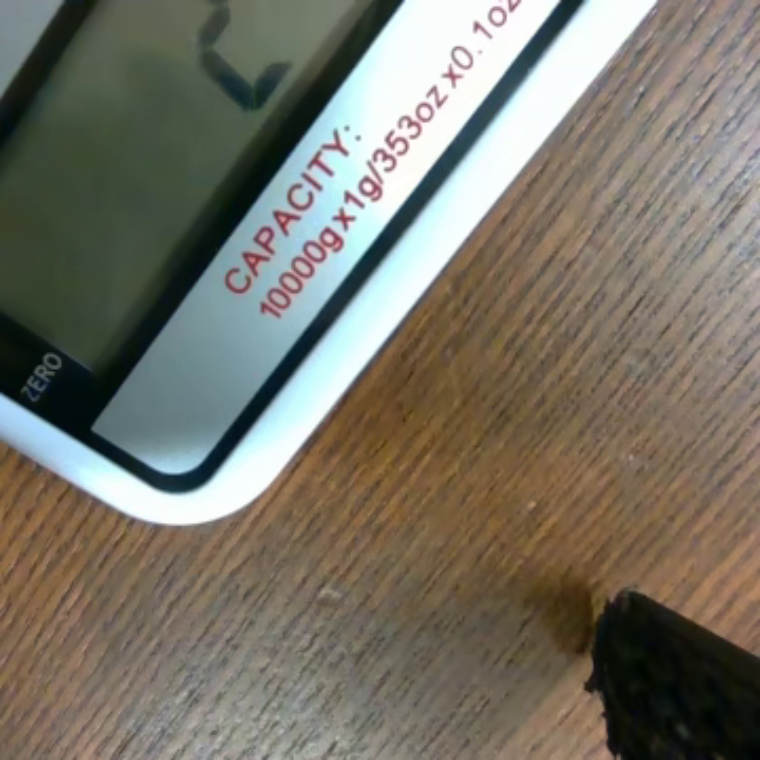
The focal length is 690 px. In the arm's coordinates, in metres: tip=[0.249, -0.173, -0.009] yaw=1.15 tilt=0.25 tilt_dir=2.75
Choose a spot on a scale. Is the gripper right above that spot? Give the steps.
Scale: at (115, 207)
Where the gripper would land: (282, 608)
Error right in the picture ≈ -0.017 m
Error up in the picture ≈ 0.056 m
Picture right, in the arm's axes = (cos(yaw), sin(yaw)) = (cos(1.15), sin(1.15)) = (0.408, 0.913)
Picture up, in the arm's axes = (-sin(yaw), cos(yaw)) = (-0.913, 0.408)
Move = error right · picture right + error up · picture up = -0.017 · (0.408, 0.913) + 0.056 · (-0.913, 0.408) = (-0.058, 0.007) m
New position = tip + move = (0.249, -0.173) + (-0.058, 0.007) = (0.191, -0.166) m
Length of the move = √((-0.058)² + 0.007²) = 0.058 m
Lined up (within 0.02 m)? 0.058 ≥ 0.02, so no
